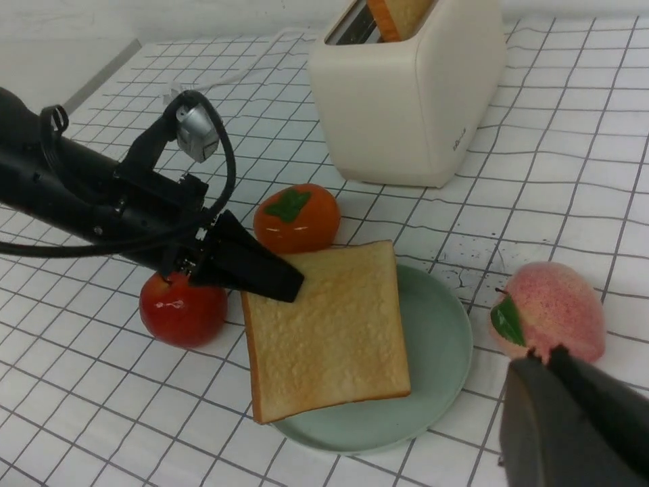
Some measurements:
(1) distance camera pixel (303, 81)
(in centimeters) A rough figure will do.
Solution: ~90 centimeters.
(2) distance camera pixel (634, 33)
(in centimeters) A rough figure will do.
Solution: ~73 centimeters.
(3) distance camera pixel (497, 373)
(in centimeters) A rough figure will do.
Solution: ~47 centimeters.
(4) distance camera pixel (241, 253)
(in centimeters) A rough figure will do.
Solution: ~42 centimeters.
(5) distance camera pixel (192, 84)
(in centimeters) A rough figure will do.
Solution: ~102 centimeters.
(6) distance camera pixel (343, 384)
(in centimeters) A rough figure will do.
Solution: ~46 centimeters.
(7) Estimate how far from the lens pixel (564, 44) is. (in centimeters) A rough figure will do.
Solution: ~76 centimeters.
